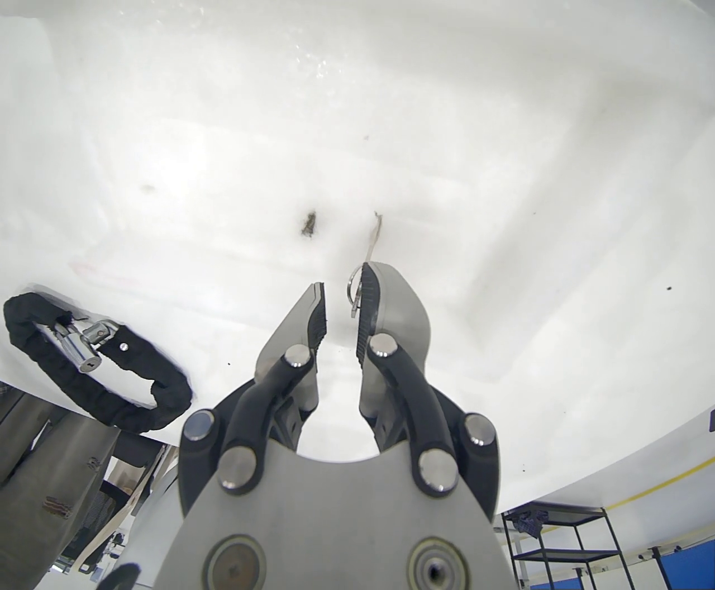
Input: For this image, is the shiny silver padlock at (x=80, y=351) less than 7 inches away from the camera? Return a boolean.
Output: False
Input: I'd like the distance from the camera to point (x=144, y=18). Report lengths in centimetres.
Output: 11.0 centimetres.
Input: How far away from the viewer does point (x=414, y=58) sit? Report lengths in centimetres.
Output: 11.2 centimetres.
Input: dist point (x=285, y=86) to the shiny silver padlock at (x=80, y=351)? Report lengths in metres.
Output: 0.272 metres.
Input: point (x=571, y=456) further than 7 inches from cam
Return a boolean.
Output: True
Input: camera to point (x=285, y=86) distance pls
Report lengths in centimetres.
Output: 12.4 centimetres.
